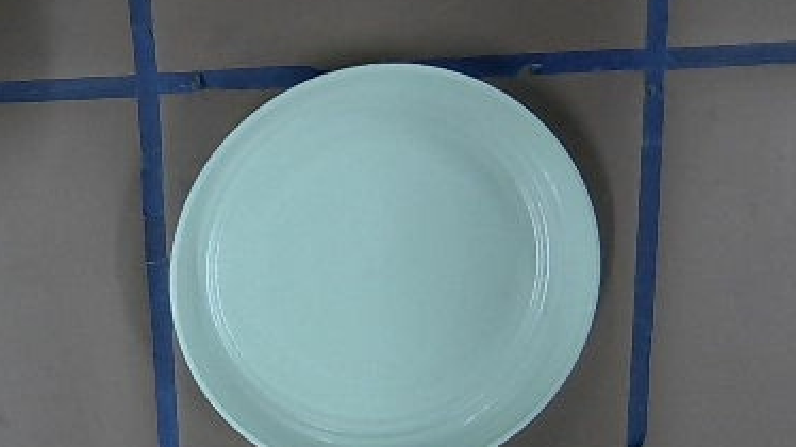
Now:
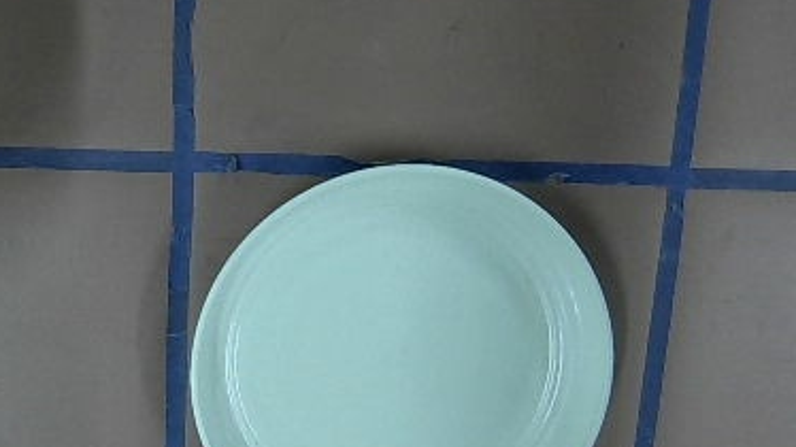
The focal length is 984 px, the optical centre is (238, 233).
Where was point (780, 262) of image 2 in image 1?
[766, 139]
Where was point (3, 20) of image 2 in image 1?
out of view
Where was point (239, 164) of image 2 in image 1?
[204, 83]
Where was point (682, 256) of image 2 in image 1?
[664, 140]
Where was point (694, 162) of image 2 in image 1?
[670, 42]
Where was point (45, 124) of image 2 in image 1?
[4, 57]
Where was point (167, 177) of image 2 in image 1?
[132, 102]
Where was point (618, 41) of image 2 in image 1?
out of view
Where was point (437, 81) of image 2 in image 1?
out of view
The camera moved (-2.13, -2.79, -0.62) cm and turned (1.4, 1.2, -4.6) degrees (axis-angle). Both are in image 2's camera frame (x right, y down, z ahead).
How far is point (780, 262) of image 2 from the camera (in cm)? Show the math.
In image 1: (766, 139)
Lens distortion: small
Without the rotation = (766, 139) rotated by (-1.4, -1.2, 4.6) degrees = (744, 205)
Shift in y = 205 - 262 = -57 px
Pixels from centre = 205 - 233 = -28 px
Depth = (focal length × move down - pixels from centre × move ahead) / shift = (984 × (-2.79) - (-28) × (-0.62)) / (-57) = (-2745.36 - 17.36) / (-57) = -2762.72 / (-57) = 48.5 cm
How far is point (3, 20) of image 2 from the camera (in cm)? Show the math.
In image 1: out of view, so can't triangulate
Depth ≈ 45.2 cm
